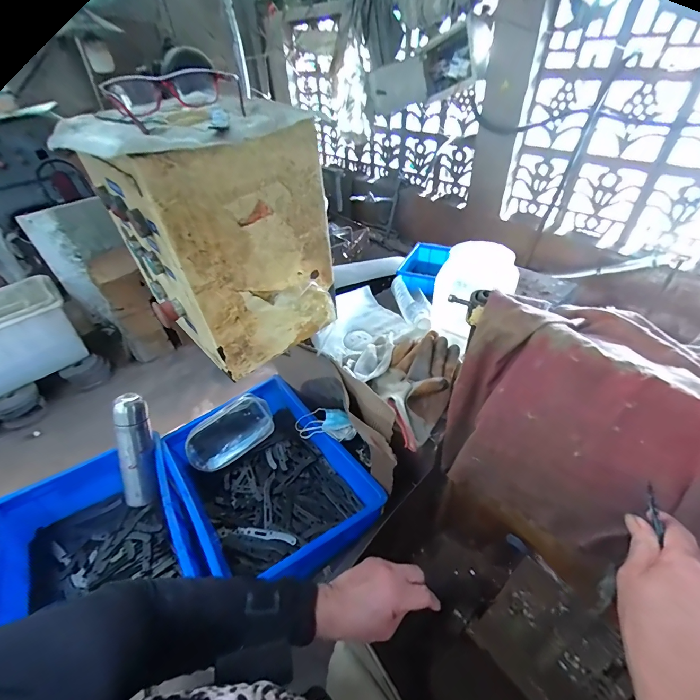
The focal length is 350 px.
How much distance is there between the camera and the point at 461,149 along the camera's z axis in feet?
7.77

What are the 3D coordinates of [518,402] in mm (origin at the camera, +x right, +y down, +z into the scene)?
(208, 65, 429)

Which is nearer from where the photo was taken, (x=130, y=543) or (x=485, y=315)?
(x=485, y=315)

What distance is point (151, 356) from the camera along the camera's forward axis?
194.1 cm

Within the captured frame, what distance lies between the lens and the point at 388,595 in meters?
0.39

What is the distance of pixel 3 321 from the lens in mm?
1579

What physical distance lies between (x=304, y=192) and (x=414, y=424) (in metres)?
0.37

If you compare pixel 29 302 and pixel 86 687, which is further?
pixel 29 302

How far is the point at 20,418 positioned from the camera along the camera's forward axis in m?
1.72

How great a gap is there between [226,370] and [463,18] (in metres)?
2.61

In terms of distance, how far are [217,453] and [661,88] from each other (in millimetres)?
2329

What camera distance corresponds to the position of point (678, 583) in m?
0.26

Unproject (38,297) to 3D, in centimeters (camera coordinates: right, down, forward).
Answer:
(-146.6, -24.8, 163.3)

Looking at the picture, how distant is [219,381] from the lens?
1.95 meters

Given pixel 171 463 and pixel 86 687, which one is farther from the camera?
pixel 171 463

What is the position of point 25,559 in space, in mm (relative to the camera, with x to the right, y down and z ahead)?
(-647, 417, 692)

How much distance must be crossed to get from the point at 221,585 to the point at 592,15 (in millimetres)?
2536

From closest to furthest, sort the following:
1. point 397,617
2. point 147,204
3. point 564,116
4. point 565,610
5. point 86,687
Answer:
1. point 86,687
2. point 147,204
3. point 397,617
4. point 565,610
5. point 564,116

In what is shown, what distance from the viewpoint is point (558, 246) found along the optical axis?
2.10 m

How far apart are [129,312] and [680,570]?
2.26 meters

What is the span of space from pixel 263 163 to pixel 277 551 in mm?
639

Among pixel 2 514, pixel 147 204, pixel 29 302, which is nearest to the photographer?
pixel 147 204

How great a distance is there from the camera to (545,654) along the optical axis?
430 mm
